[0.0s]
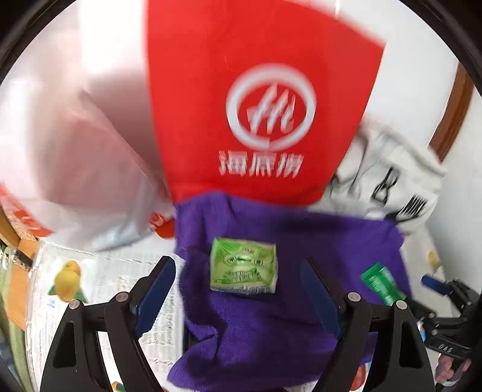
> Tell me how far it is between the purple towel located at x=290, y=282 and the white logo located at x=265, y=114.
~0.191 m
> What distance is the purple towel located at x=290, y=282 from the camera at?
~0.211 m
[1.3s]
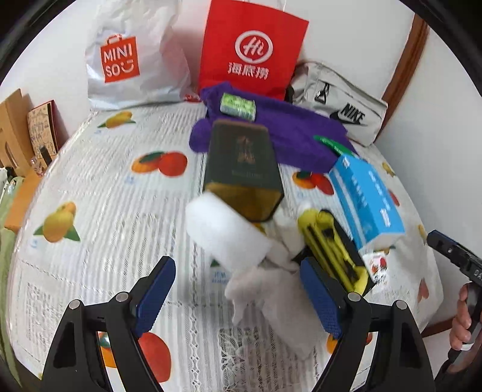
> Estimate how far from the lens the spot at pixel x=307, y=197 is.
~0.267 m
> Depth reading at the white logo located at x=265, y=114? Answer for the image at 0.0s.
~0.158 m
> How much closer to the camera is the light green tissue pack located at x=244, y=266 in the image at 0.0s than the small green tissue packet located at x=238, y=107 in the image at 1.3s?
0.138 m
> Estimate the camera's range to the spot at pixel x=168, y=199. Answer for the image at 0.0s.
~0.260 m
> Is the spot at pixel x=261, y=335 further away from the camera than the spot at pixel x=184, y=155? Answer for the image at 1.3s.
nope
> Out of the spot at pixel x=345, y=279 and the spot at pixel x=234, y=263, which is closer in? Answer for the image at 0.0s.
the spot at pixel x=234, y=263
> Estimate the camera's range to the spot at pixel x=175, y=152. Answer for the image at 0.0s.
~0.187 m
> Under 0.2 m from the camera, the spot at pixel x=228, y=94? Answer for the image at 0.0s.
yep
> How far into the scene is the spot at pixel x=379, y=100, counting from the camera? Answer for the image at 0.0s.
~0.244 m
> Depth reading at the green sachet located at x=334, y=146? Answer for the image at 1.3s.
~0.354 m
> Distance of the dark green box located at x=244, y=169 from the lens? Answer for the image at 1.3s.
~0.179 m
